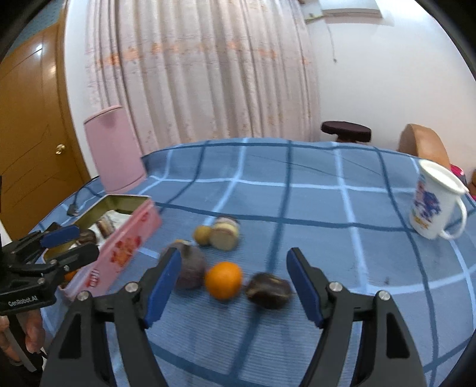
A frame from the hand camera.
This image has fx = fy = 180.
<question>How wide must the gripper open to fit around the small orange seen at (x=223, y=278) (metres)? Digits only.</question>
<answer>0.035</answer>
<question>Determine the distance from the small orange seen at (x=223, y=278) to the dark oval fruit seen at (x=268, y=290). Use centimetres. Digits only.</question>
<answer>4.2</answer>
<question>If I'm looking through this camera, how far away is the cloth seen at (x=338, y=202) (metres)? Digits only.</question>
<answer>0.261</answer>
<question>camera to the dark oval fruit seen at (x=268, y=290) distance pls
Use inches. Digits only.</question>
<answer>5.3</answer>
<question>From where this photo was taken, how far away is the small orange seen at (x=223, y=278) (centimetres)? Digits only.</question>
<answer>15.4</answer>
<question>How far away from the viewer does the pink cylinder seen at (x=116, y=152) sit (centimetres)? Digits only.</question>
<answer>38.1</answer>
